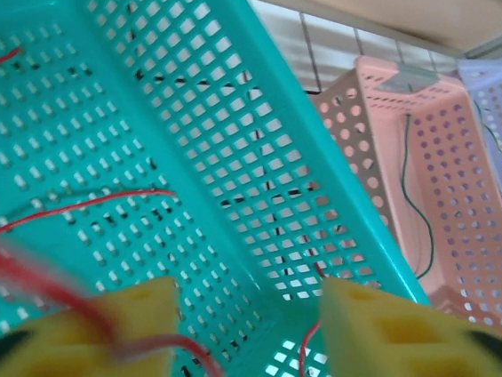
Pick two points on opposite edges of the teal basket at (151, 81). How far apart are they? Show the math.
Real span ≈ 17.9 cm
Edge pixels: (2, 244), (289, 69)
Span in pixels = √((289 − 2)² + (244 − 69)²) = 336 px
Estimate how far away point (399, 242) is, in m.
0.249
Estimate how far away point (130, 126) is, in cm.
23.9
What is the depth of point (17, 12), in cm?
21.5
